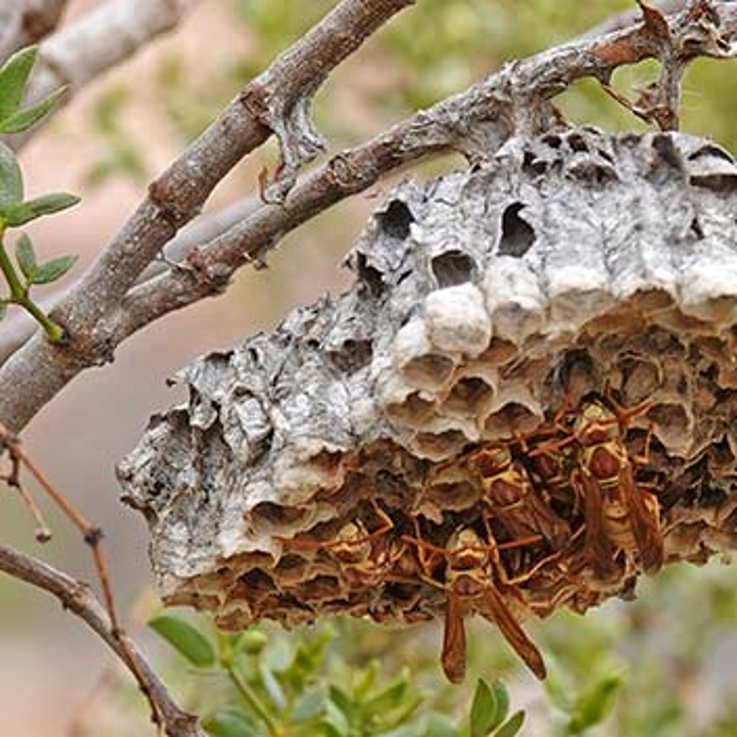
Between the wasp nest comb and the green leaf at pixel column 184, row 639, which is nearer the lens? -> The wasp nest comb.
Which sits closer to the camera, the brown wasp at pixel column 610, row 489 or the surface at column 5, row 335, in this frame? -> The brown wasp at pixel column 610, row 489.
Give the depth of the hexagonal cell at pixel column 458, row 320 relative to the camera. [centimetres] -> 35.9 centimetres.
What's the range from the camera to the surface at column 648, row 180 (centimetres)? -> 37.8 centimetres.
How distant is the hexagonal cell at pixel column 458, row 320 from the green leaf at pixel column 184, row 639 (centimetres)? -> 10.4 centimetres.
